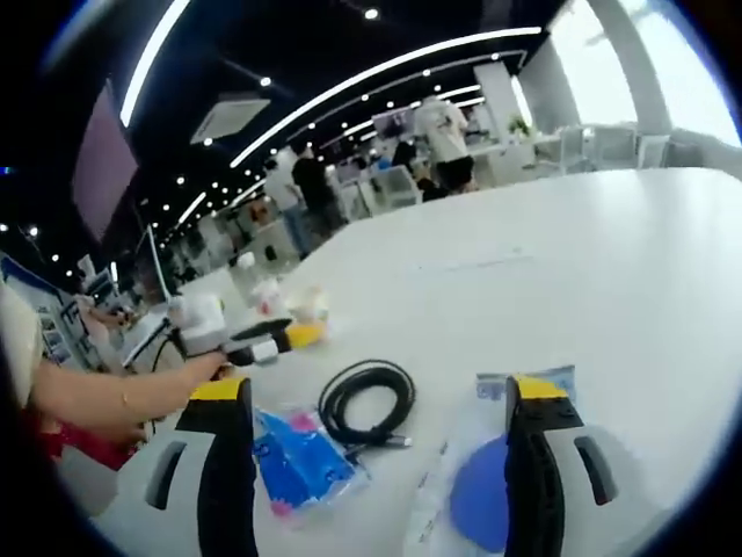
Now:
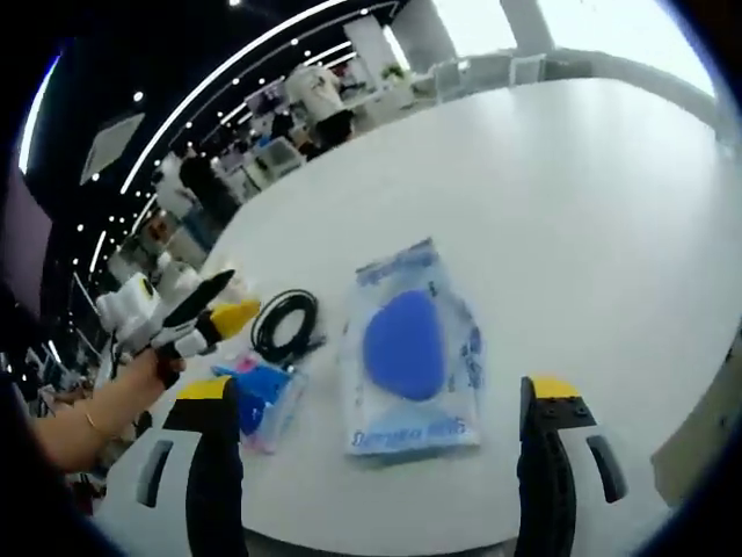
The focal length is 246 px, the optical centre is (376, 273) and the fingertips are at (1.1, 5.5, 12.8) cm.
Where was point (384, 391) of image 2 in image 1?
[458, 535]
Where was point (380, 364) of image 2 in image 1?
[468, 508]
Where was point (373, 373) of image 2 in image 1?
[454, 513]
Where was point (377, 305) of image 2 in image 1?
[489, 432]
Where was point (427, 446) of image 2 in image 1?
out of view
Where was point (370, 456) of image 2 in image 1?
out of view
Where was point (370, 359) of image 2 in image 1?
[456, 496]
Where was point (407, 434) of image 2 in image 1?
out of view
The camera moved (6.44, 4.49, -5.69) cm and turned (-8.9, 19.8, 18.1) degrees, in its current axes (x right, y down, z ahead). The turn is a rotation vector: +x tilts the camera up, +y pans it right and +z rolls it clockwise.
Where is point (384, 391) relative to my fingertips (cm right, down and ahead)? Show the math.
Match in image 1: (458, 535)
Lens distortion: too large to triangulate
Depth ≈ 19.5 cm
Right of the camera ≈ 0.7 cm
Down from the camera ≈ 10.2 cm
From the fingertips = (right, down, depth) - fingertips = (0.7, 10.2, 19.5) - (1.1, 5.5, 12.8) = (-0.4, 4.7, 6.7) cm
Is that point where the fingertips would close? no
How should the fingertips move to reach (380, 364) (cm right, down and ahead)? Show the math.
Match in image 1: (468, 508)
Lens distortion: too large to triangulate
Depth ≈ 20.9 cm
Right of the camera ≈ 0.4 cm
Down from the camera ≈ 8.1 cm
From the fingertips = (right, down, depth) - fingertips = (0.4, 8.1, 20.9) - (1.1, 5.5, 12.8) = (-0.7, 2.6, 8.1) cm
Is that point where the fingertips would close? no
